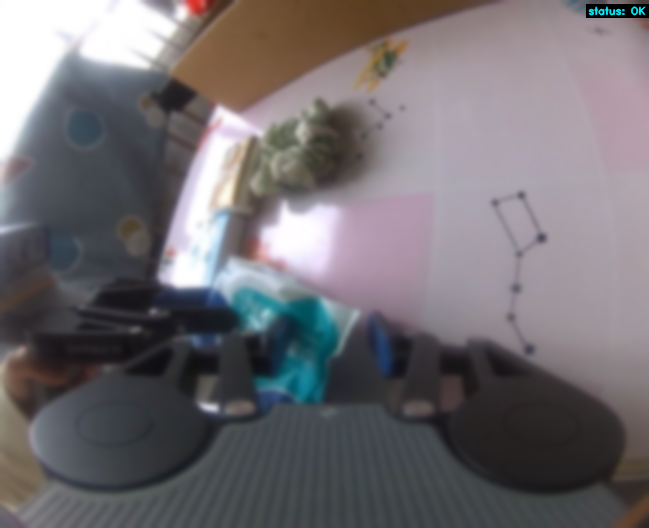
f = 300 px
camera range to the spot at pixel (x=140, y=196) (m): 1.26
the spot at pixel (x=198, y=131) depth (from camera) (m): 1.58
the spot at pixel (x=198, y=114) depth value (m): 1.53
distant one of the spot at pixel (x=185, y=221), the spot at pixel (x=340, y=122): spot at pixel (x=185, y=221)
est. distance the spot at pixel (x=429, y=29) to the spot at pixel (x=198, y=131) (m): 1.68
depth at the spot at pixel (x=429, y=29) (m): 0.23
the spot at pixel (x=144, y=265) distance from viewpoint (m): 1.30
